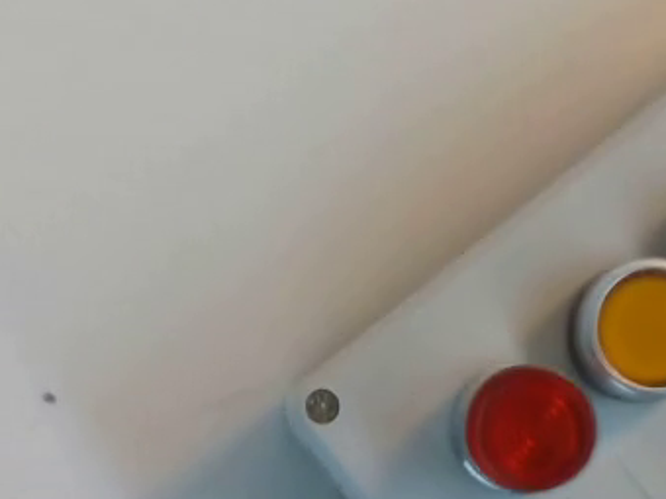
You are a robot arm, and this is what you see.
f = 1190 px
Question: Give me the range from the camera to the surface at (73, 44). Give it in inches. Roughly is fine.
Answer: 13

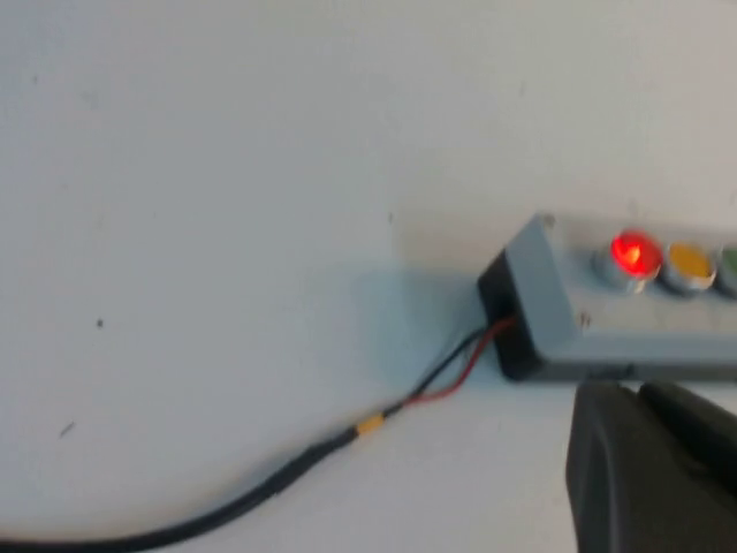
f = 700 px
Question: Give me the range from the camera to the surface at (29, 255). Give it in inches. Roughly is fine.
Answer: 13

